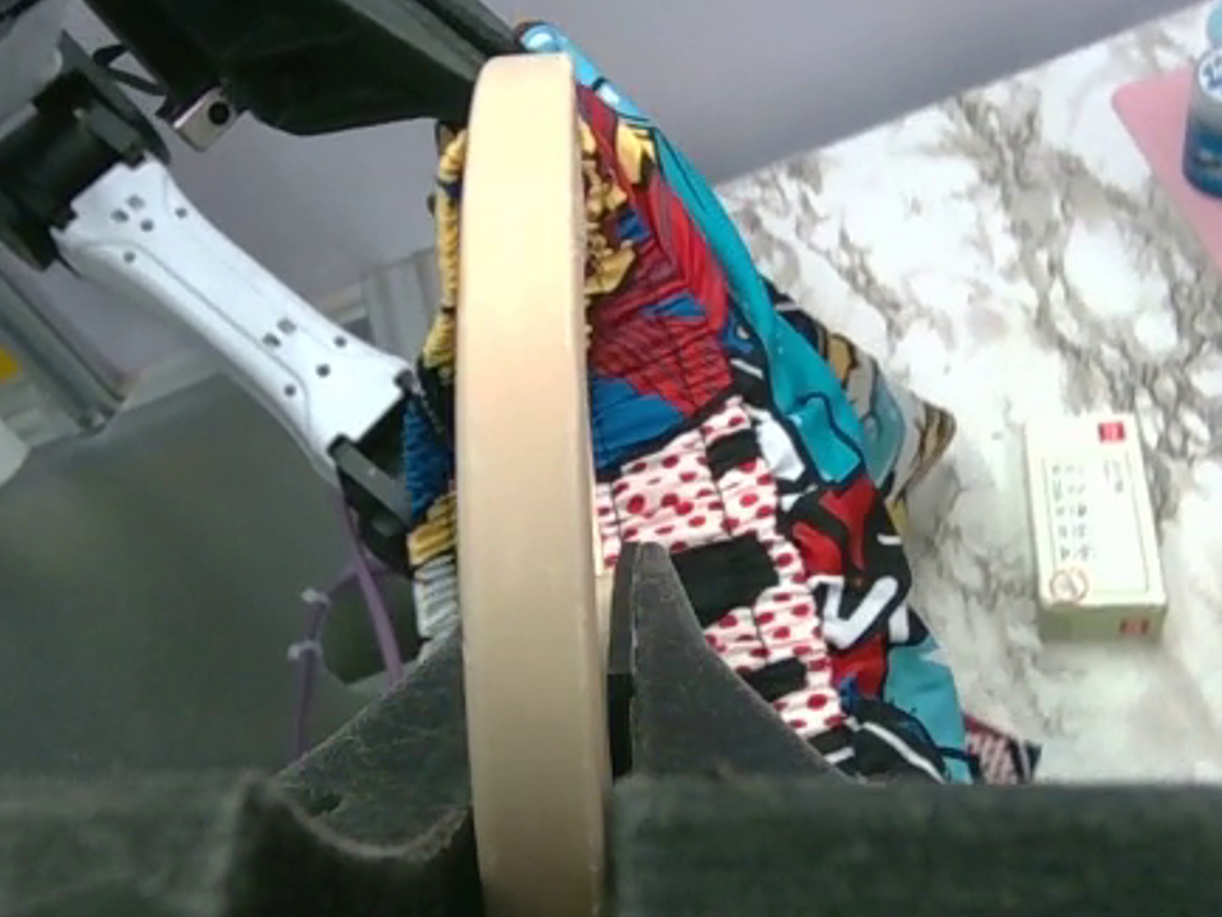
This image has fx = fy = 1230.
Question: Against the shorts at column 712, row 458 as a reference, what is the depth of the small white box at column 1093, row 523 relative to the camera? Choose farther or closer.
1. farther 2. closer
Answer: 1

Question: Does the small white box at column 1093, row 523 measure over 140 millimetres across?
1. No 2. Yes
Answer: 1

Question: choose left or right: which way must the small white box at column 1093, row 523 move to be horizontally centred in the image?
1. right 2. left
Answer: 2

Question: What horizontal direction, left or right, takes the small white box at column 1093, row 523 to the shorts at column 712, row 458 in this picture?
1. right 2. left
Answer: 2

